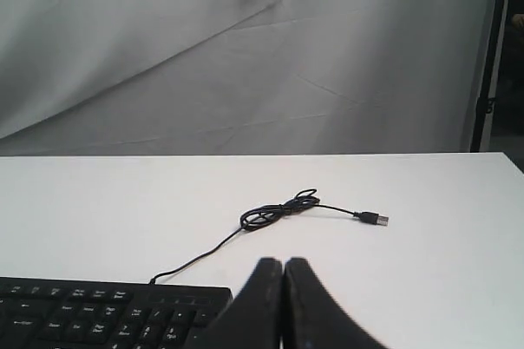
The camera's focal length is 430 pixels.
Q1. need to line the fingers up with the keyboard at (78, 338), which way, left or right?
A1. left

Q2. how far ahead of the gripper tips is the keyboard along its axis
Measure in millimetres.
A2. 181

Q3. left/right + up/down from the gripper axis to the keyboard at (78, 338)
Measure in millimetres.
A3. 157 to the left, 155 down

